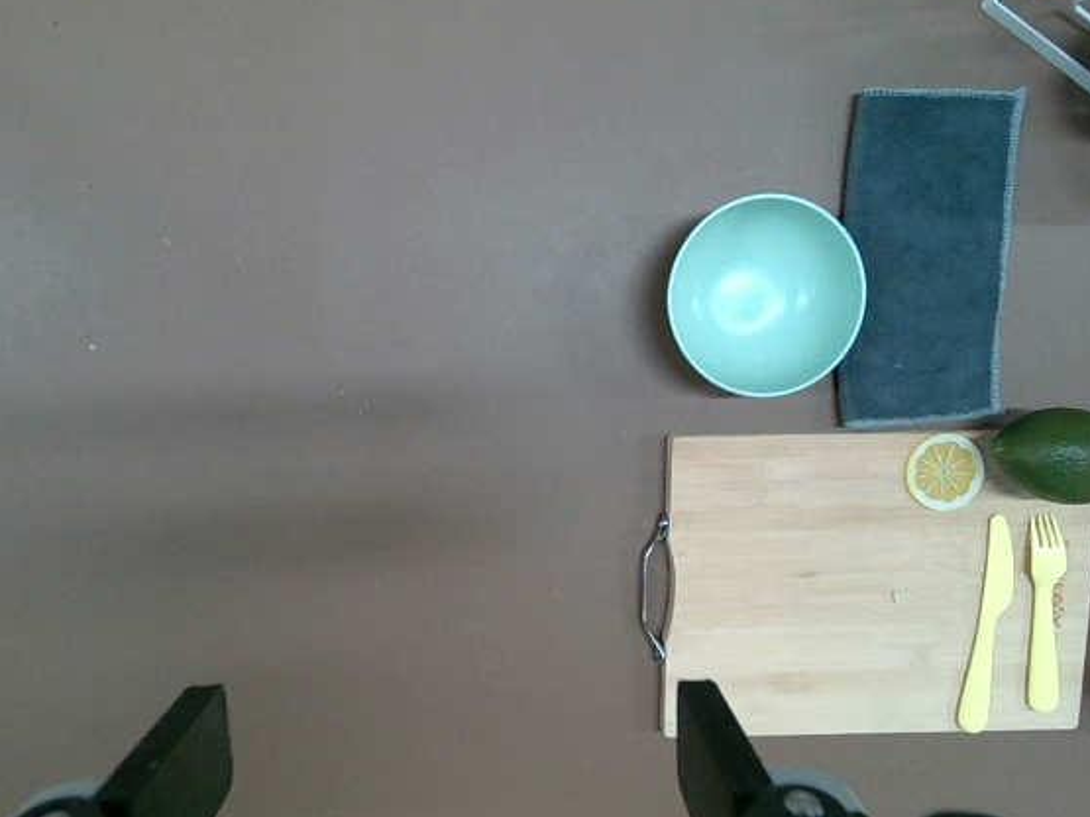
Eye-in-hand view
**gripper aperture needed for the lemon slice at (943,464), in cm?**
5.9 centimetres.

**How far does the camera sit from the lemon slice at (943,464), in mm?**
558 millimetres.

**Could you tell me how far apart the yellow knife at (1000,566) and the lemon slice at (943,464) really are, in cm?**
9.5 centimetres.

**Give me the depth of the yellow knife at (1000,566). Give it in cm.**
57.1 centimetres.

